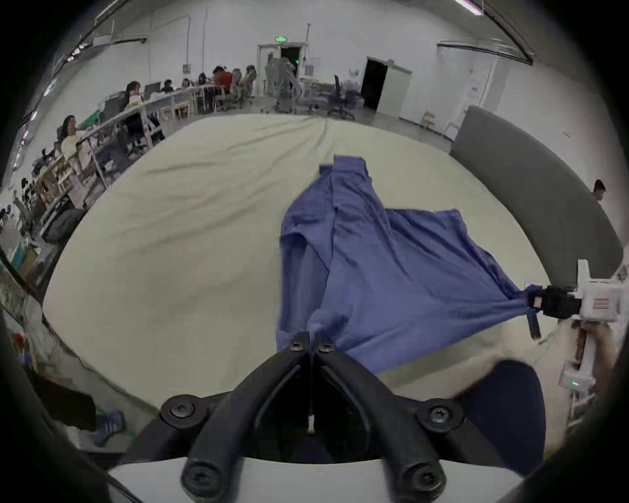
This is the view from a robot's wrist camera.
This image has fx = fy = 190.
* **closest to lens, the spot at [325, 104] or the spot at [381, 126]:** the spot at [325, 104]
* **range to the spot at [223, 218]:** 0.354 m
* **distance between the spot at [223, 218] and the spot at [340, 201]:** 0.248 m
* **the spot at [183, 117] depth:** 3.127 m
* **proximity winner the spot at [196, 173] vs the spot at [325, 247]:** the spot at [325, 247]
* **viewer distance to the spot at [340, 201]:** 0.383 m
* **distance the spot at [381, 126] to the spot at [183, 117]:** 4.947 m
